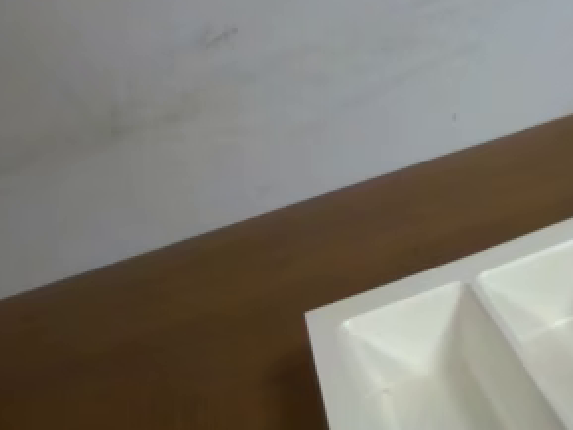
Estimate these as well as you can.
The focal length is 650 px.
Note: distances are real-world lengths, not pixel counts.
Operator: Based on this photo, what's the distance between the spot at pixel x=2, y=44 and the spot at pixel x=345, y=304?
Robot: As the crow flies, the spot at pixel x=2, y=44 to the spot at pixel x=345, y=304 is 0.386 m.
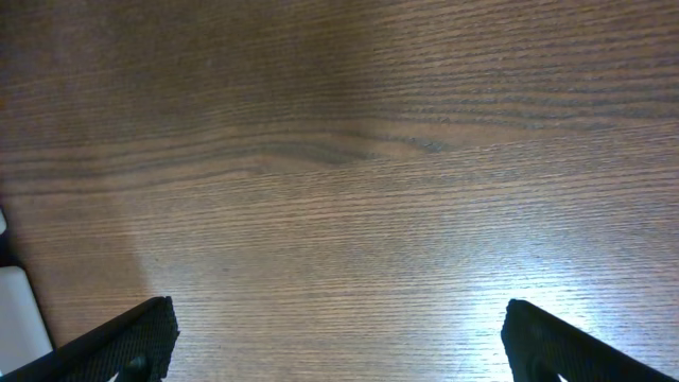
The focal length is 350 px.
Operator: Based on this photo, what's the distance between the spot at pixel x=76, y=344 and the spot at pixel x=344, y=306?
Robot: As the crow flies, the spot at pixel x=76, y=344 to the spot at pixel x=344, y=306 is 0.145 m.
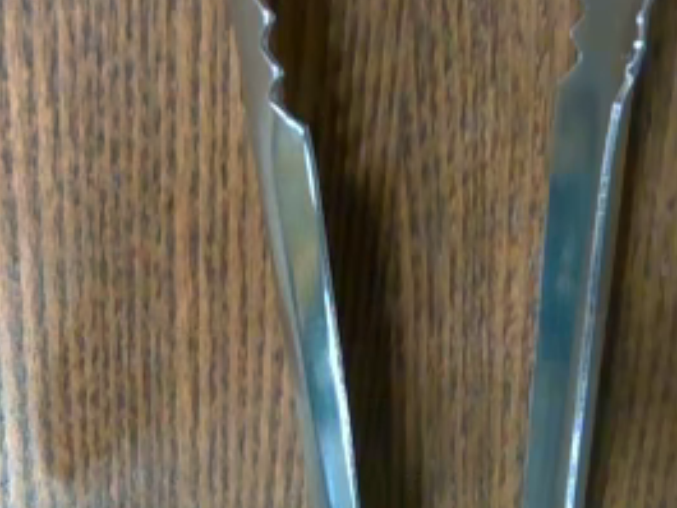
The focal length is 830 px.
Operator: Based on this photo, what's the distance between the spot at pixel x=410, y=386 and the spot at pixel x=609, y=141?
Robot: As the crow flies, the spot at pixel x=410, y=386 to the spot at pixel x=609, y=141 is 0.040 m.
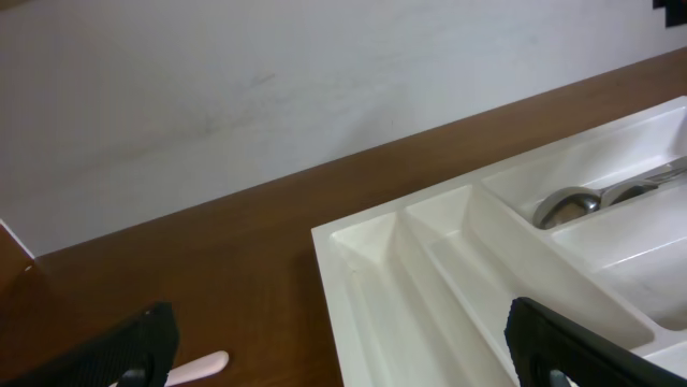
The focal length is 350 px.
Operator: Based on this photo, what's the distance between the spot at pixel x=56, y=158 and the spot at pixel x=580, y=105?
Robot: As the crow flies, the spot at pixel x=56, y=158 to the spot at pixel x=580, y=105 is 0.831 m.
